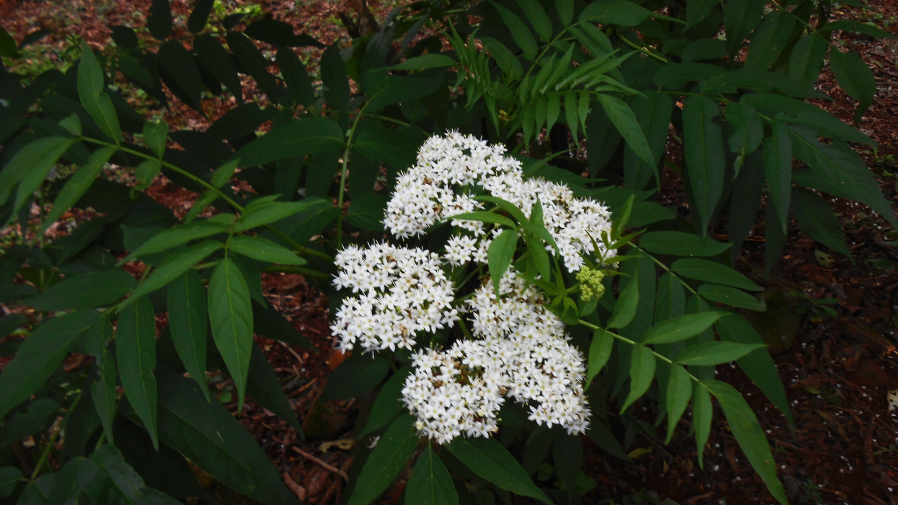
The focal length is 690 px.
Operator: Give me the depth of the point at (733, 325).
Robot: 399 mm
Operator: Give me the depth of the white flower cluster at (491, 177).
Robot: 401 mm
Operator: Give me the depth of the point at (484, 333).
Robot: 363 mm
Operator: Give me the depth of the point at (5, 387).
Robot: 329 mm
